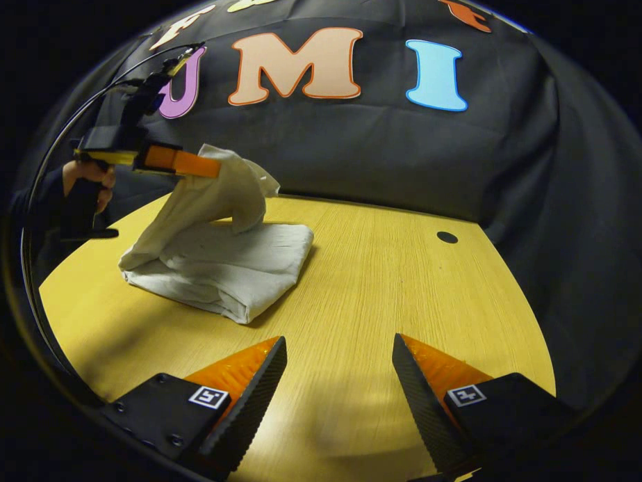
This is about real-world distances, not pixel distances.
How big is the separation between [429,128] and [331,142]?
0.268 metres

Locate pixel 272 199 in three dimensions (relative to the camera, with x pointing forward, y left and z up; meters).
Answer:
(0.703, 0.158, 0.154)

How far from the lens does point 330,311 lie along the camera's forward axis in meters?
0.306

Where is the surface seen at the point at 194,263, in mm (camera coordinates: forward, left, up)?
(321, 208, -39)

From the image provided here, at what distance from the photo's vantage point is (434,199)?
58.3 cm

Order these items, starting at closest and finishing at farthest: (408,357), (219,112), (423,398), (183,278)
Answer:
1. (423,398)
2. (408,357)
3. (183,278)
4. (219,112)

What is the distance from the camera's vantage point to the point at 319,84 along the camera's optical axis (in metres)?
0.444

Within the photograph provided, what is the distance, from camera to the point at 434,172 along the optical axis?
0.534m

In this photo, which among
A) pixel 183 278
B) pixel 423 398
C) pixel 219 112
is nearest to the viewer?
pixel 423 398

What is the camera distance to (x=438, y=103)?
41.8 centimetres

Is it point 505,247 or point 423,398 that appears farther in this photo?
point 505,247

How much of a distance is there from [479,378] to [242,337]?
27.2cm

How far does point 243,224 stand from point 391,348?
34.5 centimetres

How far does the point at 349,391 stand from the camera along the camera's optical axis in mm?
192

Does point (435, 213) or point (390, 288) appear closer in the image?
point (390, 288)

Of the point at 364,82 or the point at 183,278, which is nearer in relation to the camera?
the point at 183,278

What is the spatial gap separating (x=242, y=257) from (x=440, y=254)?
0.403 m

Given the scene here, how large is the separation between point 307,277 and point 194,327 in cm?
20.7

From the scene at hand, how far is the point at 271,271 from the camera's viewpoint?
338 millimetres

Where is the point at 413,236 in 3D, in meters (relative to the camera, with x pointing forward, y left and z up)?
(0.513, -0.225, 0.015)

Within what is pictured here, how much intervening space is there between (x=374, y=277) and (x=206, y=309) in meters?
0.286

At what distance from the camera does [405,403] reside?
6.69 inches

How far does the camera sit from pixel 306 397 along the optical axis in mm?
185
